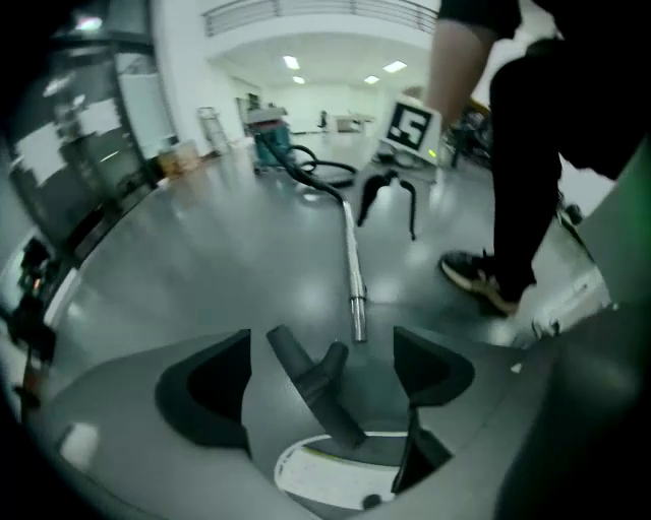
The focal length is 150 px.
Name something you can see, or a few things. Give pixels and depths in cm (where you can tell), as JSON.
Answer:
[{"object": "black hose", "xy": [319, 177]}, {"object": "dark grey floor", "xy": [204, 265], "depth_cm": 46.7}, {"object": "metal wand", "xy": [353, 274], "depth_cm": 39.9}, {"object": "floor nozzle", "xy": [317, 392]}]

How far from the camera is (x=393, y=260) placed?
0.470 m

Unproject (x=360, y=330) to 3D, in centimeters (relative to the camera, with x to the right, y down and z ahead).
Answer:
(7.9, 16.6, 31.6)

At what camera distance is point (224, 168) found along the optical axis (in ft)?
5.005

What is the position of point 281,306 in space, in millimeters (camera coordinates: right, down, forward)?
(-112, 129, 372)

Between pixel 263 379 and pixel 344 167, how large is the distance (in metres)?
1.198

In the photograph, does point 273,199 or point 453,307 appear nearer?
point 453,307

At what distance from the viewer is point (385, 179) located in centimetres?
23.6

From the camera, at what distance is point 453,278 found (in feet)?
1.289

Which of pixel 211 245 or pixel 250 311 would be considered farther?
pixel 211 245

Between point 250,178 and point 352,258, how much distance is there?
3.700ft

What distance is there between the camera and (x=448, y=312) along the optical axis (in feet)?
1.106

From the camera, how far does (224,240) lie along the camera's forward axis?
559 mm

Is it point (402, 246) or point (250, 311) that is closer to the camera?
point (250, 311)

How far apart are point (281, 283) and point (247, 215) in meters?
0.449

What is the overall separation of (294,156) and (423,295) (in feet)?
4.388

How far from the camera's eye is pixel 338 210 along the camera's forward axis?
0.671 meters

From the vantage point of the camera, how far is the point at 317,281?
1.381 ft
